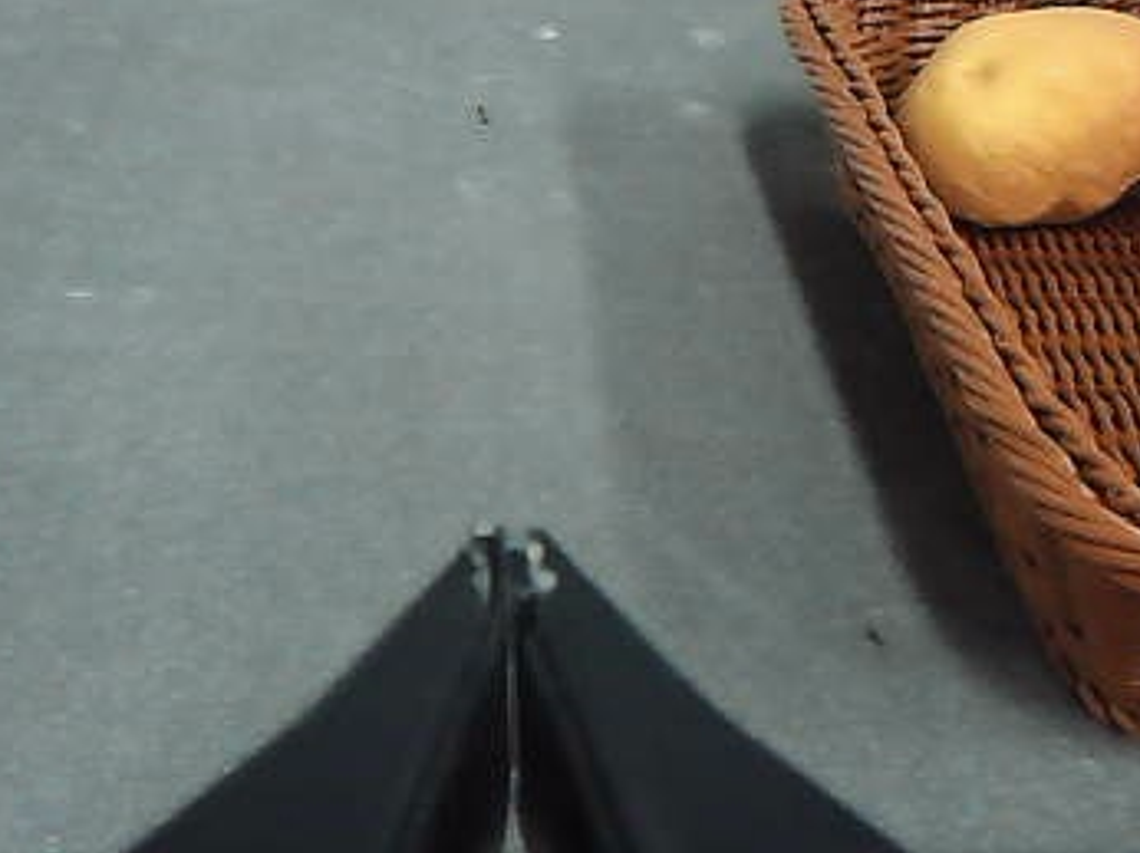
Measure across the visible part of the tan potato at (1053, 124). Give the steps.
Real size ≈ 6.1 cm
Edge pixels: (1045, 8), (1060, 221)
Apparent size = √((1060 − 1045)² + (221 − 8)²) = 214 px
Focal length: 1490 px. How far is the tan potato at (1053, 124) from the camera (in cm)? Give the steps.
Distance = focal length × real size ÷ apparent size = 1490 × 6.1 ÷ 214 = 42.5 cm
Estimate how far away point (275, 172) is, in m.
0.464
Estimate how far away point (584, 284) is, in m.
0.420
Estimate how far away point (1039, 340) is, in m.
0.388
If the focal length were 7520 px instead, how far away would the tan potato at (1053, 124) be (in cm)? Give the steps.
Distance = focal length × real size ÷ apparent size = 7520 × 6.1 ÷ 214 = 214.4 cm
